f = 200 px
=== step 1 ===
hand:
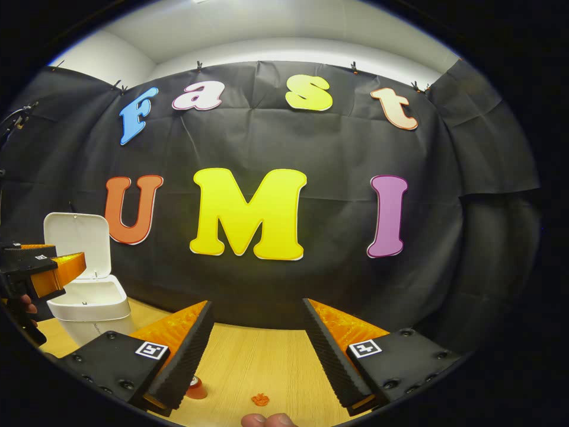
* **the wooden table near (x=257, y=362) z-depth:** 15.3 in
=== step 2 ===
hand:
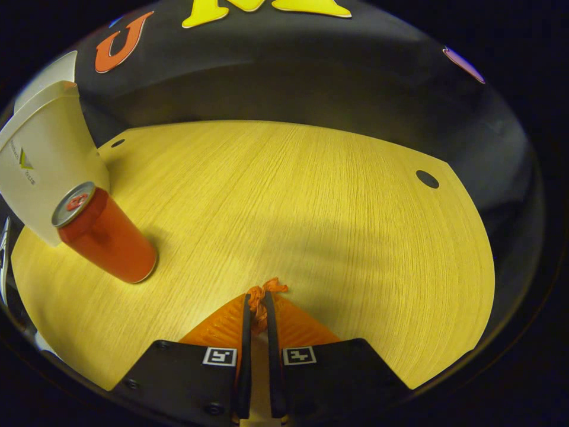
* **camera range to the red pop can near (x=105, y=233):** 3.6 in
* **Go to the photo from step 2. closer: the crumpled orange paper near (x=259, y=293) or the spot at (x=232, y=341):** the spot at (x=232, y=341)
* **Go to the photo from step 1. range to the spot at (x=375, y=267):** 21.1 in
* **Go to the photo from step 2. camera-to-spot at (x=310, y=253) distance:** 7.1 in
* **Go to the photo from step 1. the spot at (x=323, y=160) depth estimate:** 22.1 in
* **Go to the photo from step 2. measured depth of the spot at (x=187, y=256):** 6.6 in
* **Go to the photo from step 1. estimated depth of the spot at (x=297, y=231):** 20.8 in
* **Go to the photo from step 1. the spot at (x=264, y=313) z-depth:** 21.7 in
